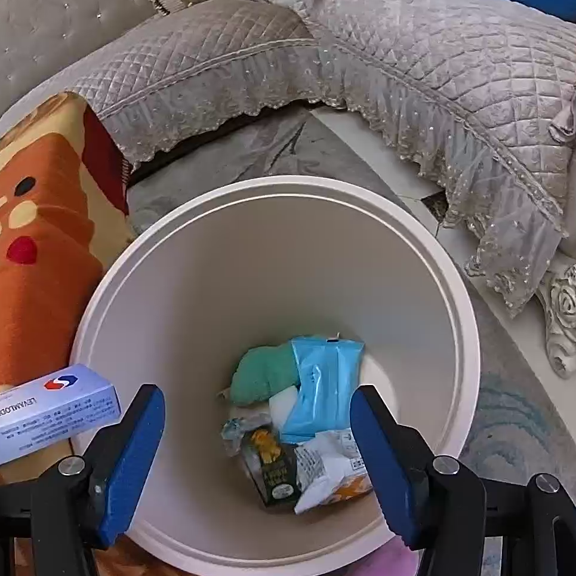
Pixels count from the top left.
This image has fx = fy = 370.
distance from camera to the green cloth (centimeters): 41.7
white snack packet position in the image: [326, 467]
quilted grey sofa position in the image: [428, 31]
